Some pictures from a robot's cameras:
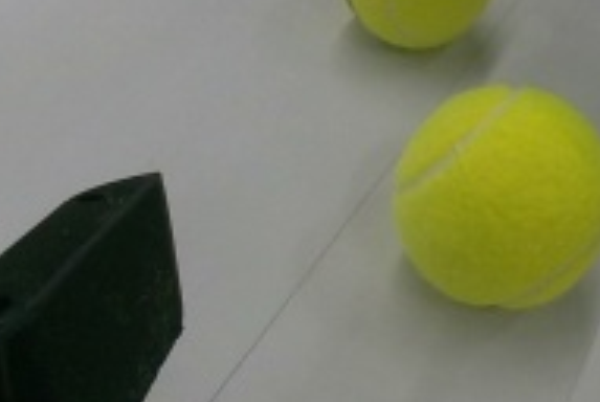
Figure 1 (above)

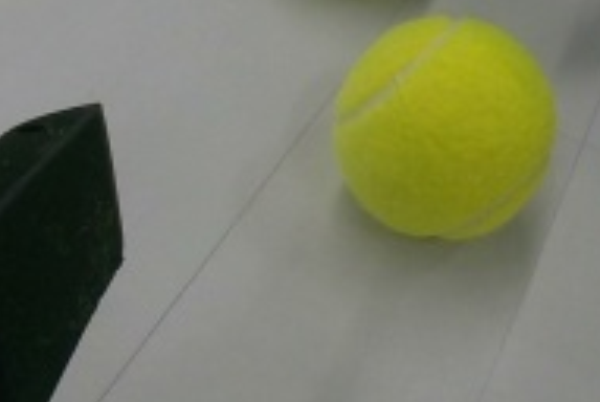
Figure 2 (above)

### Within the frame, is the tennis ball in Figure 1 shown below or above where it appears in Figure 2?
below

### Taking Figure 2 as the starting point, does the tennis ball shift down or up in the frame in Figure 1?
down

